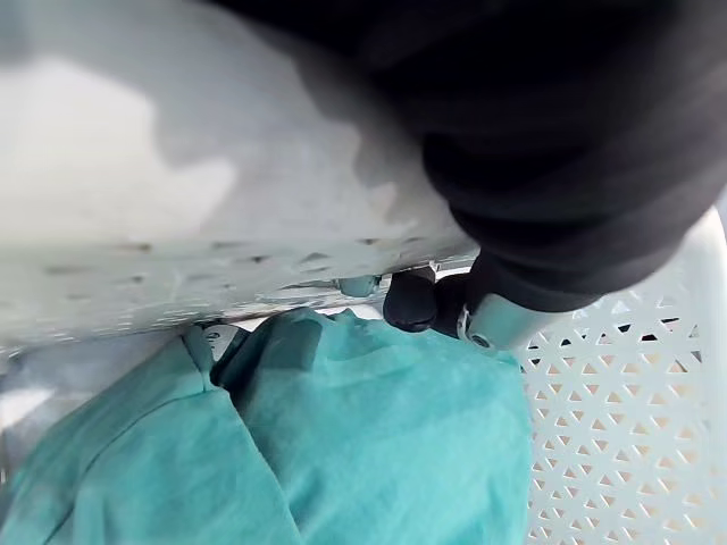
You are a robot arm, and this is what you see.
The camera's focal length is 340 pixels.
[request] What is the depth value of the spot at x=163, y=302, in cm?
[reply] 9.8 cm
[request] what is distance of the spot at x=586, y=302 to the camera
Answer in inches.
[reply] 3.2 in
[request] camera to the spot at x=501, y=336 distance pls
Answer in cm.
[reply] 9.7 cm
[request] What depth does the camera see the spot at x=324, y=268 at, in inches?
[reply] 3.5 in
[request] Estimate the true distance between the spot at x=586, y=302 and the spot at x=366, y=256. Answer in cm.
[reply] 5.4 cm
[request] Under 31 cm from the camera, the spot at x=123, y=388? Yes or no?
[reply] yes
